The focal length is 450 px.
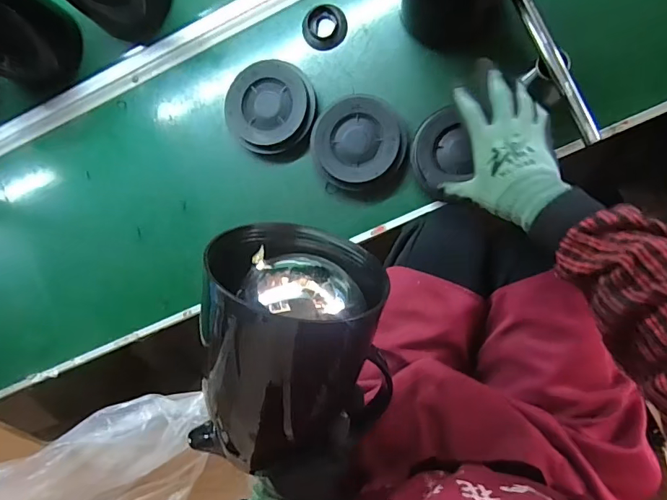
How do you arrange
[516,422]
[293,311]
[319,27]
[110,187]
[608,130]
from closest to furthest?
[293,311], [516,422], [608,130], [319,27], [110,187]

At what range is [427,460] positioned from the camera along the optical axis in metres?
0.45

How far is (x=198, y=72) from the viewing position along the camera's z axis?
668 mm

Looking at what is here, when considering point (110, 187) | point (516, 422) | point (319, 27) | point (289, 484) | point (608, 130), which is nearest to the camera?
point (289, 484)

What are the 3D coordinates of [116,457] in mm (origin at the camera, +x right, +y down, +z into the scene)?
(-281, 270, 586)

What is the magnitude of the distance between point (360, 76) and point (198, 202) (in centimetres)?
28.6

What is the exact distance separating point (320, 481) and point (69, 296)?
0.48 m

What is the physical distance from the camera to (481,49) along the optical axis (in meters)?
0.48

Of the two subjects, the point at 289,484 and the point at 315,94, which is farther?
the point at 315,94

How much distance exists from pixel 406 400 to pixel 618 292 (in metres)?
0.24

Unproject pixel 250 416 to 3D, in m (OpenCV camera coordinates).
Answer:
(-0.064, 0.129, 0.344)

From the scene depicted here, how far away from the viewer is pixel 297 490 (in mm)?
390

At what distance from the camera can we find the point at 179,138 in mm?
666

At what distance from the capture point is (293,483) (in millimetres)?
387

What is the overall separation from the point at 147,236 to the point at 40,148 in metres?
0.25

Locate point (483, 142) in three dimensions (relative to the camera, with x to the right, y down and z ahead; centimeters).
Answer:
(15.3, -10.9, 45.2)

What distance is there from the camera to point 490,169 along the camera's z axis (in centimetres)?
44.7

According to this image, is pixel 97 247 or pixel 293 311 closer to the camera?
pixel 293 311

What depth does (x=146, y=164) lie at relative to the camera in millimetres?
674

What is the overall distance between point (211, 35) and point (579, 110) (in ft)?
1.67

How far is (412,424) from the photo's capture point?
469 millimetres

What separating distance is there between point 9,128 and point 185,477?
0.60 metres

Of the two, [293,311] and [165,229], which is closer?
[293,311]
